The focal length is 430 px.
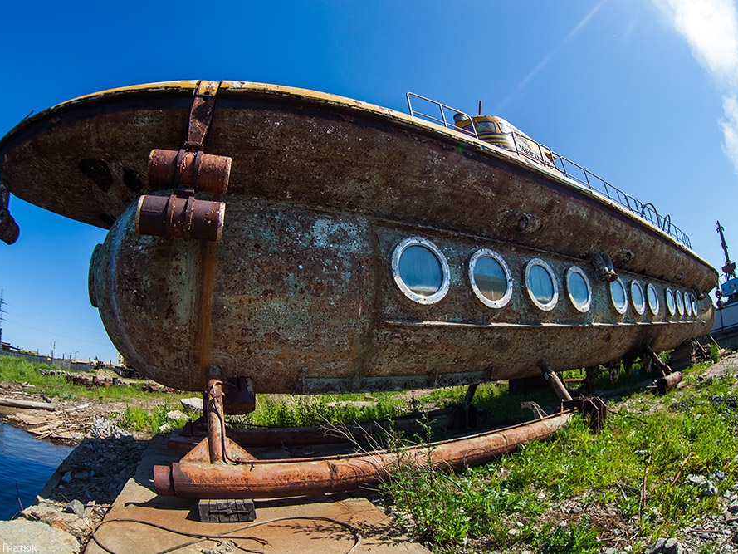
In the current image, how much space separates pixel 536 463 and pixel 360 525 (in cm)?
181

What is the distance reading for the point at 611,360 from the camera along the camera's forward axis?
8.25 meters

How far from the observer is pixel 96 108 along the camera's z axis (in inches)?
143

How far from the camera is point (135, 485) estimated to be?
3.53 m

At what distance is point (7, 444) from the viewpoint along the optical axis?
7769mm

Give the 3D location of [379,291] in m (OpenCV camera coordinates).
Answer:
(0.11, 0.14, 4.29)

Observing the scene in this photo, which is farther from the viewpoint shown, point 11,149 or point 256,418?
point 256,418

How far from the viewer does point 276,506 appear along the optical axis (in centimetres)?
332

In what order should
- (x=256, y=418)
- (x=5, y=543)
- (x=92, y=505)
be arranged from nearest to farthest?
1. (x=5, y=543)
2. (x=92, y=505)
3. (x=256, y=418)

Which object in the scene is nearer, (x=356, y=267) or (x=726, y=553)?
(x=726, y=553)

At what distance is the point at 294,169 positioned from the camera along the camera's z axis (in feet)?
13.1

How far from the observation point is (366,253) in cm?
427

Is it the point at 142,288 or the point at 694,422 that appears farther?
the point at 694,422

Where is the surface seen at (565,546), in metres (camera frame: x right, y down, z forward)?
(1.21, 1.66, 2.66)

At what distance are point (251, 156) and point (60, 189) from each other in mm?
2343

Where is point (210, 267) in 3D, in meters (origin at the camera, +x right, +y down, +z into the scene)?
(-1.36, -0.08, 3.69)

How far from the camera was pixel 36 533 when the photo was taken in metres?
2.66

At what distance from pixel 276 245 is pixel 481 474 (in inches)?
110

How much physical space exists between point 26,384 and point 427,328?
19.9 metres

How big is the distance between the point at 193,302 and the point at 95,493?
7.13ft

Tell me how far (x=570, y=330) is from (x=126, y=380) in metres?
19.1

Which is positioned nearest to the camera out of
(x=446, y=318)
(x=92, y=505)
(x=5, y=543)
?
(x=5, y=543)

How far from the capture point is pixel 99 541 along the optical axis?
262 cm
